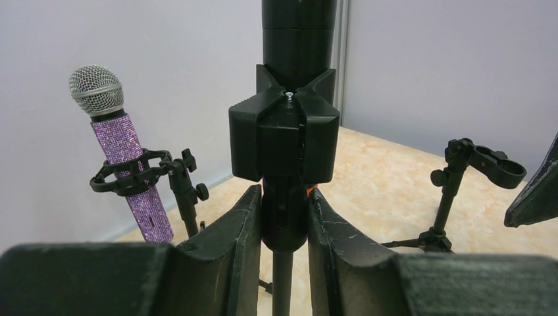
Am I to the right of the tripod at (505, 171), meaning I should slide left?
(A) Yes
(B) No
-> B
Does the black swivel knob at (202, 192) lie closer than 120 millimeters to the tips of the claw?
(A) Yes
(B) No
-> B
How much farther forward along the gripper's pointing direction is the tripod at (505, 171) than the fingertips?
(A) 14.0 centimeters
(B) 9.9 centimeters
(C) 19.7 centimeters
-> B
